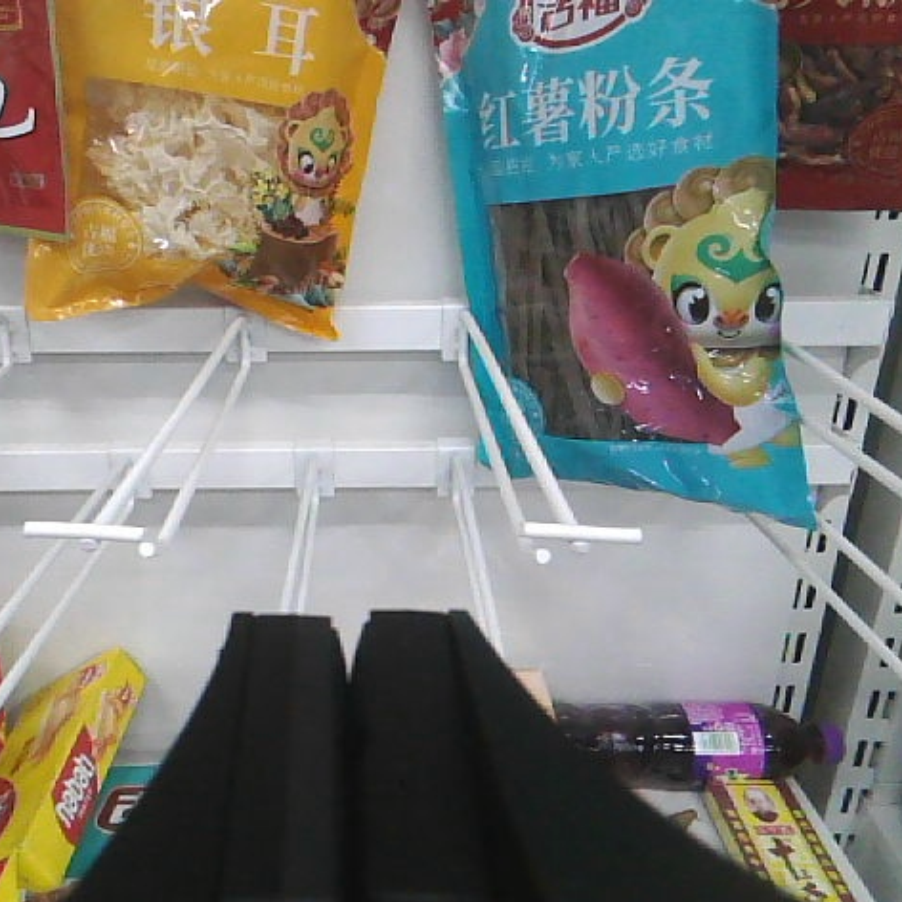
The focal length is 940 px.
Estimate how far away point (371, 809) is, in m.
0.083
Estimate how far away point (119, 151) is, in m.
0.493
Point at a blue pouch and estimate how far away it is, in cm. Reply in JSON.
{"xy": [616, 128], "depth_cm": 46.7}
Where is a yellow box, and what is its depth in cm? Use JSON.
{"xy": [16, 839], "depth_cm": 54.6}
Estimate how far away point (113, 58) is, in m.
0.476
